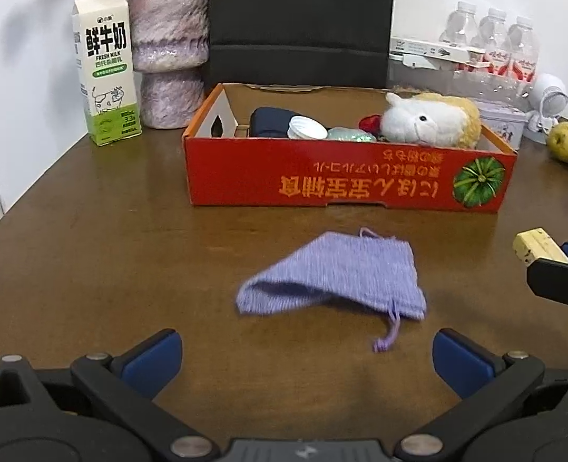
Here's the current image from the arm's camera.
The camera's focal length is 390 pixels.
Depth check: which is nearer the camera, the green apple at 565,140 or the point at 17,93? Format: JSON
=> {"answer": "green apple at 565,140"}
Looking at this photo, is the point at 380,293 or the point at 198,135 farther from where the picture was taken? Format: JSON
=> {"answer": "point at 198,135"}
Find the distance between the plush toy at 431,123 and the camera. Give it in mm. Format: JSON
=> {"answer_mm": 334}
